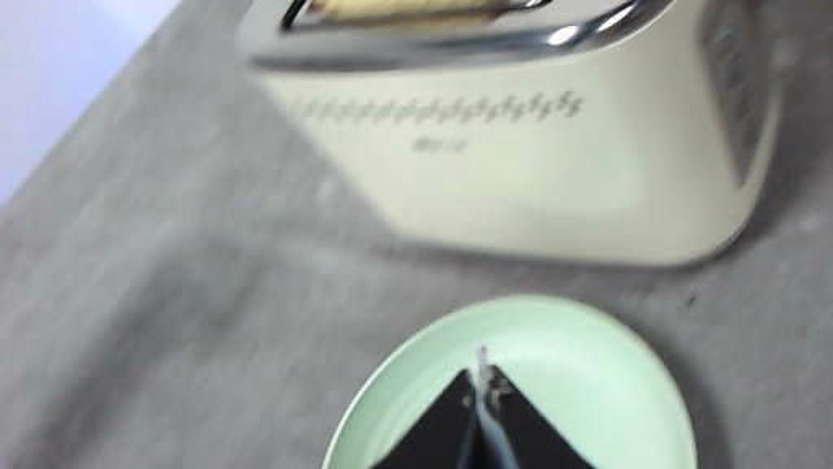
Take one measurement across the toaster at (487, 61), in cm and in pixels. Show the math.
Physical span ~ 26.8 cm
Edge pixels: (246, 61), (770, 61)
Span in pixels = 770 - 246 = 524 px
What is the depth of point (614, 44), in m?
0.281
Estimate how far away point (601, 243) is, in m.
0.396
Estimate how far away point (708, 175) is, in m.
0.346
